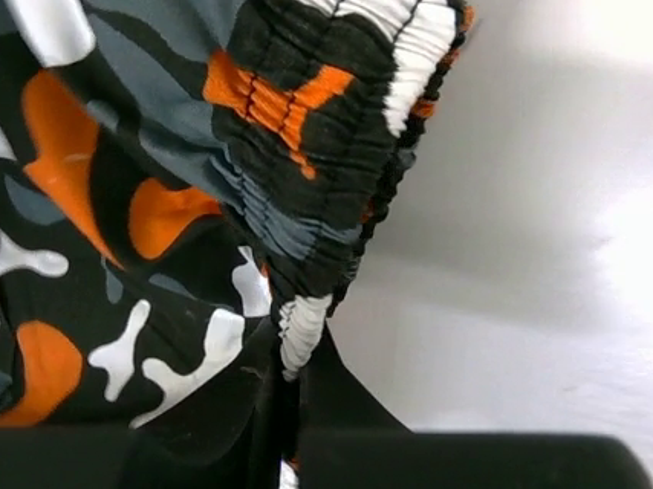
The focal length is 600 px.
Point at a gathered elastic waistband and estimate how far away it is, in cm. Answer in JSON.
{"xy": [354, 22], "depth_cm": 9.9}
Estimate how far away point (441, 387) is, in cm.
16.2
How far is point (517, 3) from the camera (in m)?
0.108
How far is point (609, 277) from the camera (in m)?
0.129
